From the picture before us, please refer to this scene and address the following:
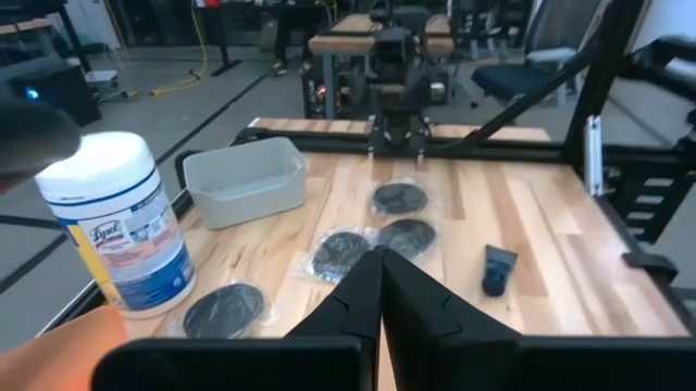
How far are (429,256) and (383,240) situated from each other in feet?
0.238

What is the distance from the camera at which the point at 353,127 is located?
0.911 m

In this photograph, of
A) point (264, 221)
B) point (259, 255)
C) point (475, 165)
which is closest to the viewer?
point (259, 255)

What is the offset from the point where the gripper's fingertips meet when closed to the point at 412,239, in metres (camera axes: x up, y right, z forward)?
(-0.043, 0.085, 0.430)

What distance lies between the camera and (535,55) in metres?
2.074

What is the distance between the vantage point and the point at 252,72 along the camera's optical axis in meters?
4.577

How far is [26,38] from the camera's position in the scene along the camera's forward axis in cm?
294.4

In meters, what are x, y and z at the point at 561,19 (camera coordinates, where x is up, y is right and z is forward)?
(1.110, 1.302, 2.145)

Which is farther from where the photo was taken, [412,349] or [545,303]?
[545,303]

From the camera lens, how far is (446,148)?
76.4 cm

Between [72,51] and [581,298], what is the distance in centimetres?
495.5

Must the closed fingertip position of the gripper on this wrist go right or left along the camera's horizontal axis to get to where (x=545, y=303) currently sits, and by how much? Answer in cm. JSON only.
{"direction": "right", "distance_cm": 23.9}

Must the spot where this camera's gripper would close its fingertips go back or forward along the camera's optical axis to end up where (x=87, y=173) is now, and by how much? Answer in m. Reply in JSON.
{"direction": "forward", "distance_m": 0.226}

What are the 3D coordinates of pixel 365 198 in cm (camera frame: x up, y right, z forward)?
(0.2, 2.9, 65.4)

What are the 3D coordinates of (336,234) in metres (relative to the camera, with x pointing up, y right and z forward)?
(-0.055, -0.022, 0.560)

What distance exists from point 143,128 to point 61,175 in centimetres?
332.1

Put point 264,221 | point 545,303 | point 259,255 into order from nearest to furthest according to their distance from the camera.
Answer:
1. point 545,303
2. point 259,255
3. point 264,221

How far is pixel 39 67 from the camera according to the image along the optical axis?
9.577 ft

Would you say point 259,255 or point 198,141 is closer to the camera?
point 259,255

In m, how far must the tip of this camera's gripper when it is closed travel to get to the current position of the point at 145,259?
0.381

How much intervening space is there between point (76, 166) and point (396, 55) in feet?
1.468

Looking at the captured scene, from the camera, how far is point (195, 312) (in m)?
0.438

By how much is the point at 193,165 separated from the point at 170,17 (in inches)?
202.26

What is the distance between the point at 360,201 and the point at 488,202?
0.231 meters

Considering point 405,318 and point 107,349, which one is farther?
point 107,349

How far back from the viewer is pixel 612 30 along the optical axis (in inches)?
23.07

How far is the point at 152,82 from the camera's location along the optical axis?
4.336 m
